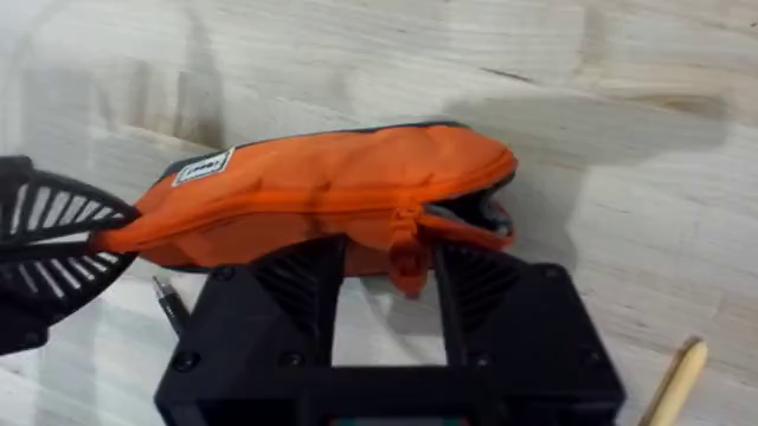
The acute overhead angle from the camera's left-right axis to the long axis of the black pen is 57 deg.
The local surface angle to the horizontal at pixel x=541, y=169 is 0 deg.
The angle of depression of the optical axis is 76 deg.
